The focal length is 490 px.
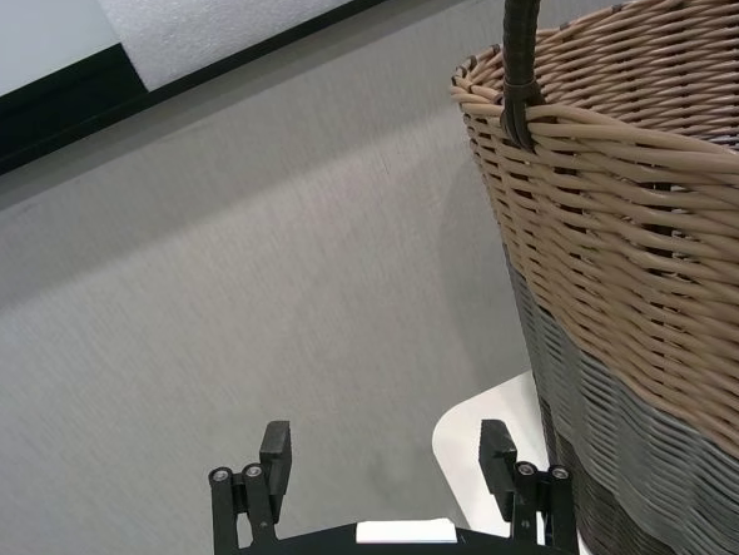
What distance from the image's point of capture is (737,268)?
0.16 m

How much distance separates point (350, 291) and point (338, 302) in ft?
0.06

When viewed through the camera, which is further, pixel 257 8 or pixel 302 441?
pixel 302 441

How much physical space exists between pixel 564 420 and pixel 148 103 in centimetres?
42.8

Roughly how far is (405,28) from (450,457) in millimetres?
429

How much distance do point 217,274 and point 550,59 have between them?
1.286 feet

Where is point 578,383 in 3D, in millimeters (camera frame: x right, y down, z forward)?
(115, 59, 272)

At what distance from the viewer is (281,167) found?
514 millimetres

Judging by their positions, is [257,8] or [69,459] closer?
[257,8]

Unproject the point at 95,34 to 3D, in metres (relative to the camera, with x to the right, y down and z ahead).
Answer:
(-0.235, -0.208, 0.416)

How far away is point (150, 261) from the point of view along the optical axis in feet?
1.71

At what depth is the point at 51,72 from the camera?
41.9cm

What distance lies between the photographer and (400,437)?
71.3 cm

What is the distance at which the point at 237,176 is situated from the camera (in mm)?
508

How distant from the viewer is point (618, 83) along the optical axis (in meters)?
0.43

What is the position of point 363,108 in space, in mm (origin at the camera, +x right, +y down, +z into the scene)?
(-6, -174, 510)

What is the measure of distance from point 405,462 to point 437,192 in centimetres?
41.5

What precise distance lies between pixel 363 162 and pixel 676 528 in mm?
412

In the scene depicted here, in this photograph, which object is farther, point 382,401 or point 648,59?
point 382,401

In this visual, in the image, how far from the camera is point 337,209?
548mm

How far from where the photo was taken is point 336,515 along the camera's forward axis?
751 mm
